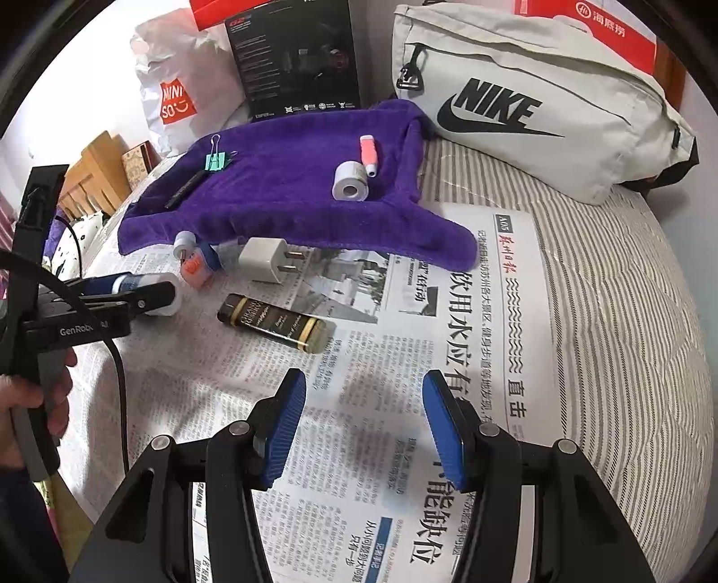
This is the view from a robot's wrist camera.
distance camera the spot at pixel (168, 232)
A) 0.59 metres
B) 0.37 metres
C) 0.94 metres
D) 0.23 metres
D
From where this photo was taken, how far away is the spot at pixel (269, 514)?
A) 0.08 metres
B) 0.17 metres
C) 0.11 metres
C
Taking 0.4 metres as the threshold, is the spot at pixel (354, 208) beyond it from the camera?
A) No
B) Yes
A
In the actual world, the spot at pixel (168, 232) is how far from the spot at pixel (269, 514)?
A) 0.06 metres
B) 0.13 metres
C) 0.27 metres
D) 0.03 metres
C
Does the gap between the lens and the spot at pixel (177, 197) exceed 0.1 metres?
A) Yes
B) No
A
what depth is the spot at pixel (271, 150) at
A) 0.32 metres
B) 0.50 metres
A
